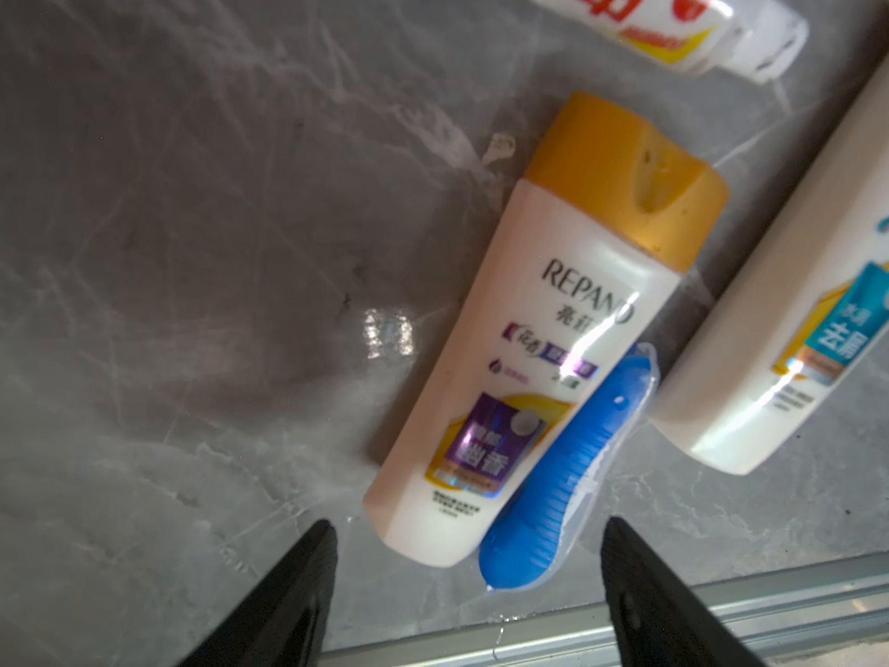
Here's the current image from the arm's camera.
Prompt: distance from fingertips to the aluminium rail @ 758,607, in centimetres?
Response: About 22.1cm from the aluminium rail @ 758,607.

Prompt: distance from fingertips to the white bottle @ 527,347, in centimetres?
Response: About 5.0cm from the white bottle @ 527,347.

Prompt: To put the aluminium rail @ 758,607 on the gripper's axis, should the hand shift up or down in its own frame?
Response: Move down.

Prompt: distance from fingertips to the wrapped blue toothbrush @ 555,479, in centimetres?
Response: About 3.9cm from the wrapped blue toothbrush @ 555,479.

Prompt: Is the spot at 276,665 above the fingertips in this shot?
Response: No.

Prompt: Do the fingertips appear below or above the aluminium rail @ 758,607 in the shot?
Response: The fingertips appear above the aluminium rail @ 758,607 in the shot.

